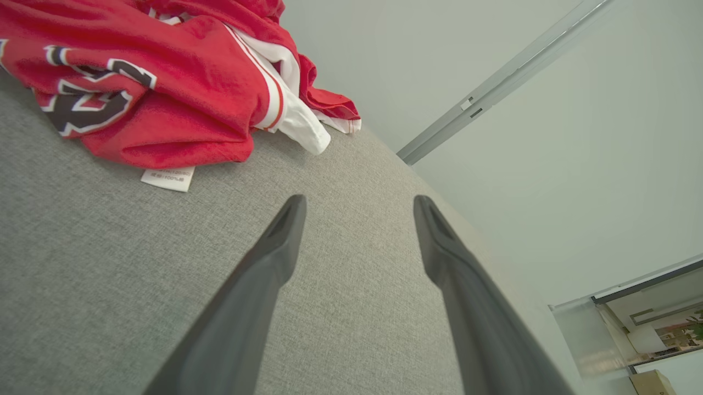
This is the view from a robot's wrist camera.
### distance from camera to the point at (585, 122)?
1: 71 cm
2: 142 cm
1: 71 cm

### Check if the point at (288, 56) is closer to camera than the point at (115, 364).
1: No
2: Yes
1: No

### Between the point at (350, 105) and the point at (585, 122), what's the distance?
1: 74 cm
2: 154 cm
1: 74 cm

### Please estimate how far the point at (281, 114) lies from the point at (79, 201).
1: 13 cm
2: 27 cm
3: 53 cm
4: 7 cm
1: 13 cm

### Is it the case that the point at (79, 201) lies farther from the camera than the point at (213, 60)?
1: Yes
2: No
2: No

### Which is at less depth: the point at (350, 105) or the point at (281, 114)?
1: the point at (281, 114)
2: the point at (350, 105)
1: the point at (281, 114)

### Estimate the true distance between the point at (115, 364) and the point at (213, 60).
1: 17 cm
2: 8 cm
1: 17 cm

